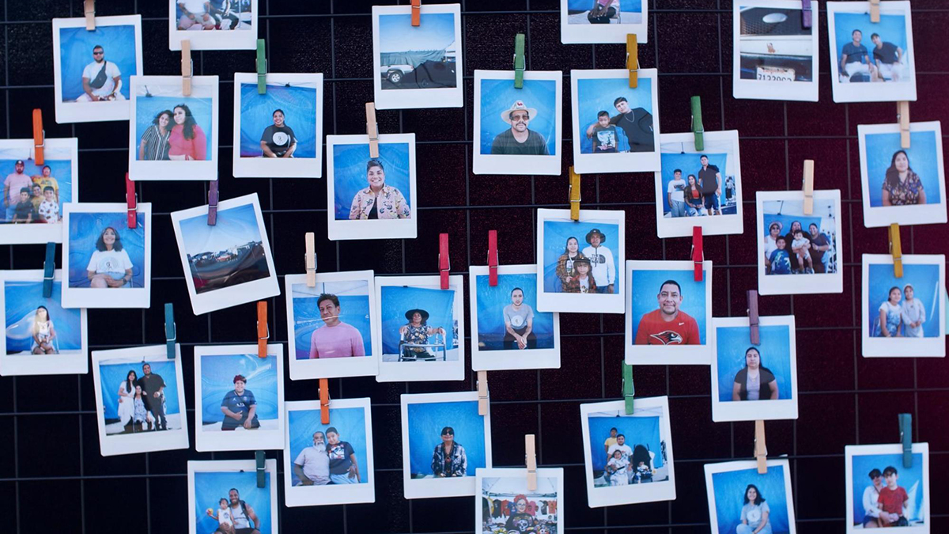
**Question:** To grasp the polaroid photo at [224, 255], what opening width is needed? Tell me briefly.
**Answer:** Probably around 74 millimetres.

